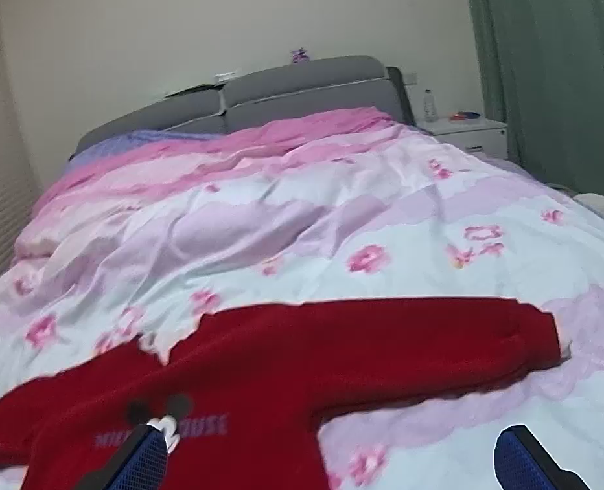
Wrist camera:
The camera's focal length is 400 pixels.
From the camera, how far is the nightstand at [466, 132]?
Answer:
217.2 cm from the camera.
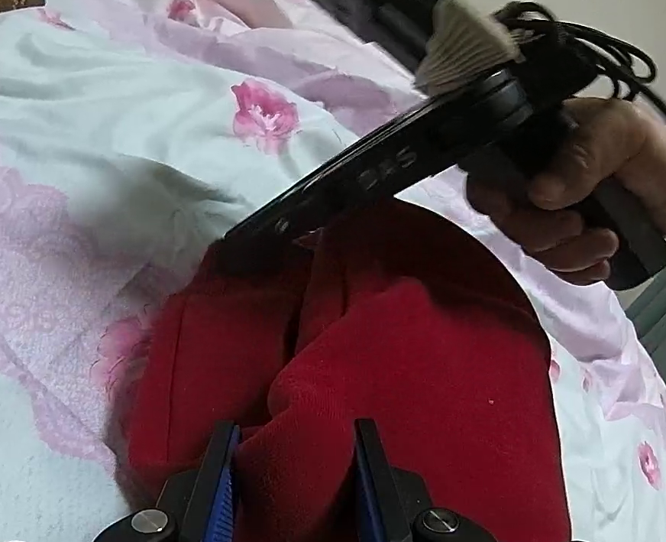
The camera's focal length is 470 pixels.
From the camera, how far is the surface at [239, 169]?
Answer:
30.7 cm from the camera.
